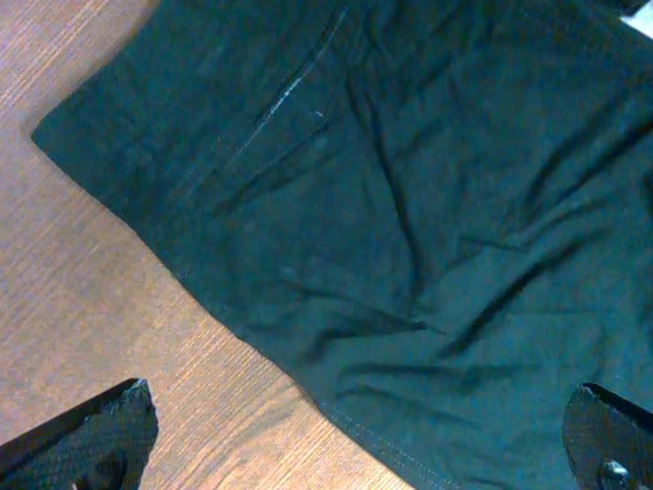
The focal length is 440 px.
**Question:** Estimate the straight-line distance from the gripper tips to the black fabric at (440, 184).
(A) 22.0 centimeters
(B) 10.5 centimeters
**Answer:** A

